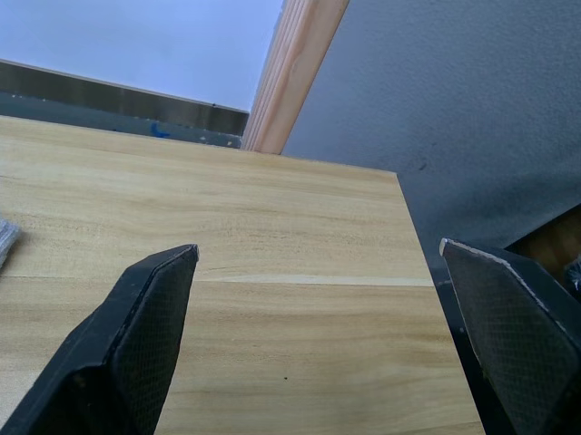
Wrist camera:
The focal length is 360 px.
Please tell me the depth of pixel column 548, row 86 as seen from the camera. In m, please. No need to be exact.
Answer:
Maybe 0.52 metres.
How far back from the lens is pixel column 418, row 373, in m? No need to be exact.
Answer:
Somewhere near 0.19 metres.
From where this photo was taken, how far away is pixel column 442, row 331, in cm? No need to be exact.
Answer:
21 centimetres or so.
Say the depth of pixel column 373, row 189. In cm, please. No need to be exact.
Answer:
Around 27 centimetres.
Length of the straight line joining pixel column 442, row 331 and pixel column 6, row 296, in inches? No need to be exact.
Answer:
They're about 9 inches apart.
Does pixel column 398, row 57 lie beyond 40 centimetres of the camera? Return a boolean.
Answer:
true
